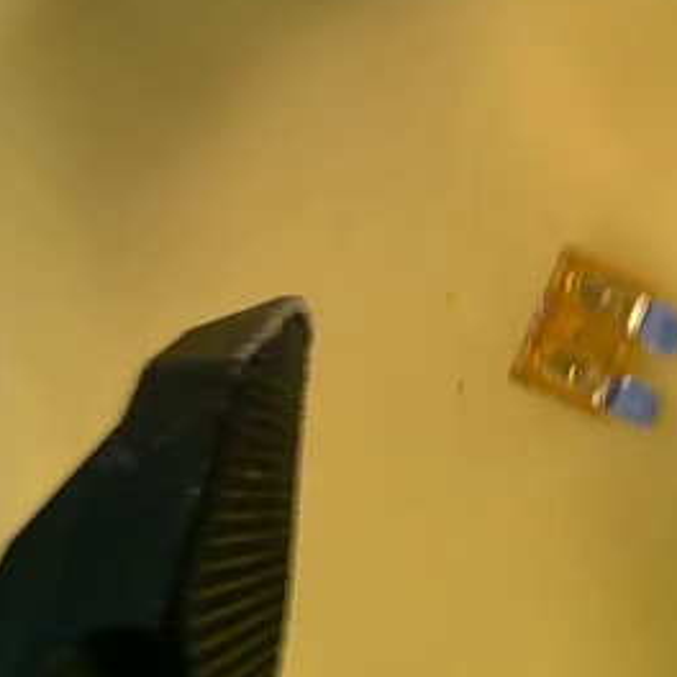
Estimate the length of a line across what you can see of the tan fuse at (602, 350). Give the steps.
Actual size: about 1.7 cm
Endpoints: (577, 407), (633, 280)
Apparent size = sqrt((633 - 577)^2 + (407 - 280)^2) = 139 px
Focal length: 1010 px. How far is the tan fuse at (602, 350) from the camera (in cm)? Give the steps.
Distance = focal length * actual size / apparent size = 1010 * 1.7 / 139 = 12.4 cm
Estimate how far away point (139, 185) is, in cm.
18.4
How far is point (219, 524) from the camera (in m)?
0.067
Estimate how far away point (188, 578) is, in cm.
6.1
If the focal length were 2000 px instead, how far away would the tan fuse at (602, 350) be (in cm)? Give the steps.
Distance = focal length * actual size / apparent size = 2000 * 1.7 / 139 = 24.5 cm
